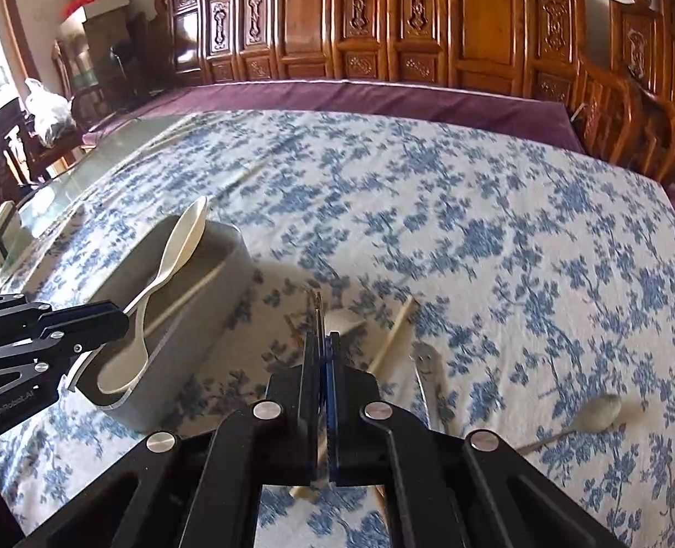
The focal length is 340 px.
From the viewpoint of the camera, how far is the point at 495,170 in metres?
0.428

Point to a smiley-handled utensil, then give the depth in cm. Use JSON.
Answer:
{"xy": [425, 363], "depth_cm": 25.6}

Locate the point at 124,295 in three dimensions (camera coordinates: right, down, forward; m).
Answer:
(-0.222, 0.025, 0.305)

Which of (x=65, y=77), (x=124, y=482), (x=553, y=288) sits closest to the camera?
(x=124, y=482)

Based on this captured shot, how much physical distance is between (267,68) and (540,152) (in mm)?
1221

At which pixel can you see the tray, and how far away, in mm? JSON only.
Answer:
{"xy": [191, 357], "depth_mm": 261}

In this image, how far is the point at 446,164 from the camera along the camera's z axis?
0.446 meters

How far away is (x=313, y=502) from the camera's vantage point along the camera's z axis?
0.193 metres

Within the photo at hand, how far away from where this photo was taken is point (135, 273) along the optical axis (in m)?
0.314

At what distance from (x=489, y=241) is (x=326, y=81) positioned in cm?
105.7

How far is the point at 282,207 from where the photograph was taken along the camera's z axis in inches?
16.28

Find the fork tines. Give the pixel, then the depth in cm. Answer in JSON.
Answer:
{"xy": [318, 299], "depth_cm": 29.9}

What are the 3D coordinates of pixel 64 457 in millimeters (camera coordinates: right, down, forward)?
(-253, 178, 205)

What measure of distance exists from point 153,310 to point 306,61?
1229 millimetres

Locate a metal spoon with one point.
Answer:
(598, 412)

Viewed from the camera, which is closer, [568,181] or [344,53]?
[568,181]

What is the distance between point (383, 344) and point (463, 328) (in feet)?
0.233

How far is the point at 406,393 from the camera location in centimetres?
24.3

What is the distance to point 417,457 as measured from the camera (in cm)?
6.4

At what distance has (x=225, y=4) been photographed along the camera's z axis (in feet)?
3.692

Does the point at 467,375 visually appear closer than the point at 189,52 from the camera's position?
Yes
